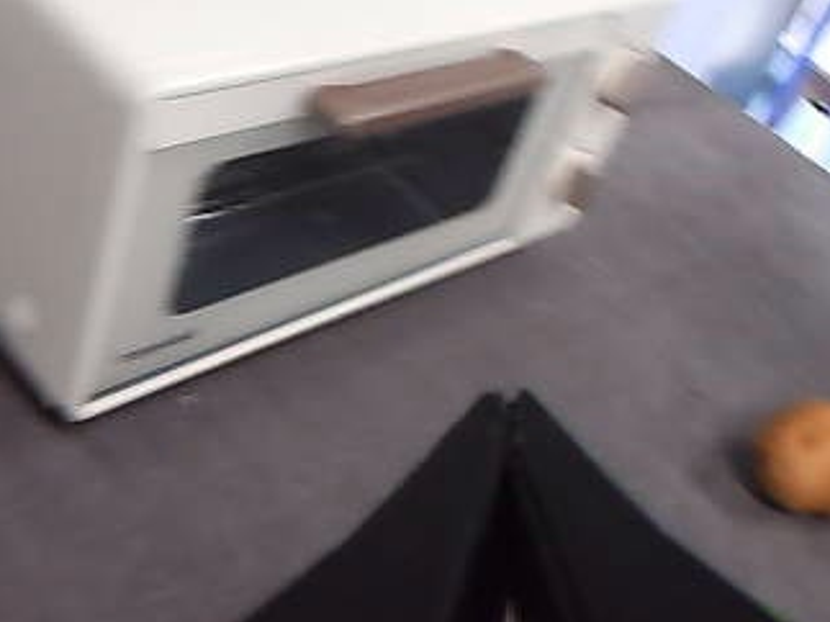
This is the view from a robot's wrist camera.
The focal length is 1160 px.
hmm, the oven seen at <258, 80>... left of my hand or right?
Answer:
Should be left.
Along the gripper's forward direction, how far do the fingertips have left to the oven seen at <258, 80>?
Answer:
Something like 340 millimetres.
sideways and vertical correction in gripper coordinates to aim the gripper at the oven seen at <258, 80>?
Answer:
The gripper should go 98 millimetres left and 47 millimetres down.
